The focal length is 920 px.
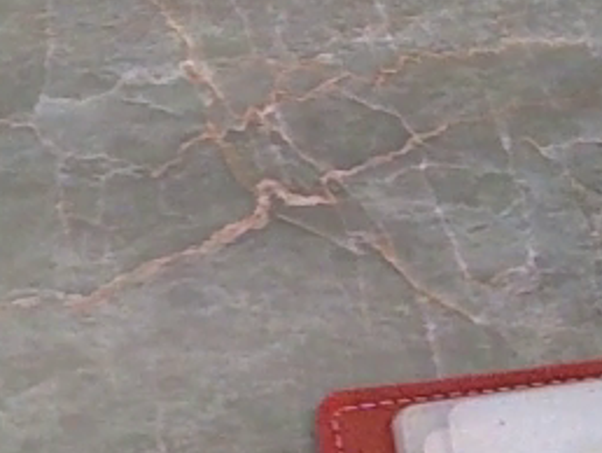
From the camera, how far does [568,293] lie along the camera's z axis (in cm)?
16.8

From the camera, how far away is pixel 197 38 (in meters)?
0.179

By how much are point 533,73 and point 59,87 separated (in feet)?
0.296

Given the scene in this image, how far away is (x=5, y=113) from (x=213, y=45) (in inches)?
1.63

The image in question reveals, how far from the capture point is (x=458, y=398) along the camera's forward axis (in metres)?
0.158

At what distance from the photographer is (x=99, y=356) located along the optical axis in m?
0.160

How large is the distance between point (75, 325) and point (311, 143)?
2.16 inches

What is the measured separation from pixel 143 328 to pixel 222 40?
2.28 inches

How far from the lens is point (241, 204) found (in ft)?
0.557

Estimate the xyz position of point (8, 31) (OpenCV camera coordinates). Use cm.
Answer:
(-5.6, -3.7, 17.8)

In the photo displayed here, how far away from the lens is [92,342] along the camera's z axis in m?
0.160

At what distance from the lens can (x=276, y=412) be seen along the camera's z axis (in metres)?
0.158

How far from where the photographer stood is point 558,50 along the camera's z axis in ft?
0.601

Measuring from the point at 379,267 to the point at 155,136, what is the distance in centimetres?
4.8

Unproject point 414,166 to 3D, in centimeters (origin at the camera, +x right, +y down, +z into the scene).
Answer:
(2.1, -1.1, 17.4)

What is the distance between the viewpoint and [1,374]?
0.158 m

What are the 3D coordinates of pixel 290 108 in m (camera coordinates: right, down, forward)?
(-0.002, -0.022, 0.176)

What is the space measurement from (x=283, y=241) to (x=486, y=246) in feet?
0.122
